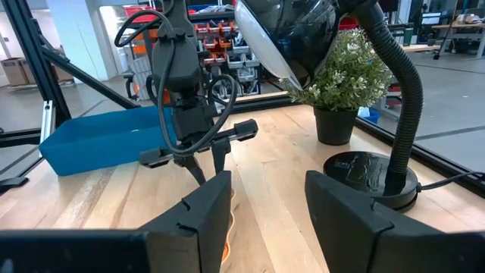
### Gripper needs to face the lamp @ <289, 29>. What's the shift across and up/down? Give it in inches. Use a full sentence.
The gripper is lined up with the lamp @ <289, 29> once it moves 1.2 inches to the right and 2.8 inches up.

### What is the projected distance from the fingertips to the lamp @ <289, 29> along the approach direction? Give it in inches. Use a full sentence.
For the fingertips to be even with the lamp @ <289, 29>, the arm must advance 5.8 inches.

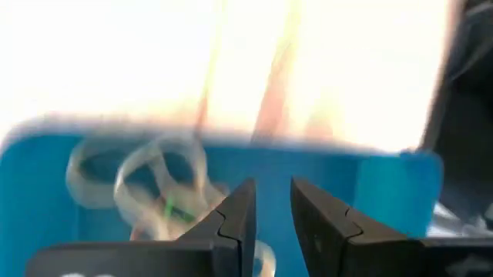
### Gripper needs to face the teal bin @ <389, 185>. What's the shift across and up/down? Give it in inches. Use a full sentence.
The gripper is lined up with the teal bin once it moves 4.4 inches to the right and 2.1 inches down.

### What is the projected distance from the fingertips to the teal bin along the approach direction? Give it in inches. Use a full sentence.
For the fingertips to be even with the teal bin, the arm must advance 3.6 inches.

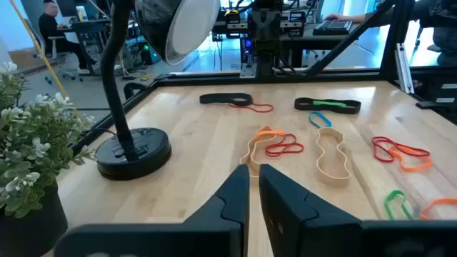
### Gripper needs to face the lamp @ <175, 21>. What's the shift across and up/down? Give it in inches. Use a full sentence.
The gripper is lined up with the lamp @ <175, 21> once it moves 2.8 inches to the left and 3.2 inches up.

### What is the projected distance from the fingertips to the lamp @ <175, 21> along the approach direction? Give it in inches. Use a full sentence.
For the fingertips to be even with the lamp @ <175, 21>, the arm must advance 7.1 inches.

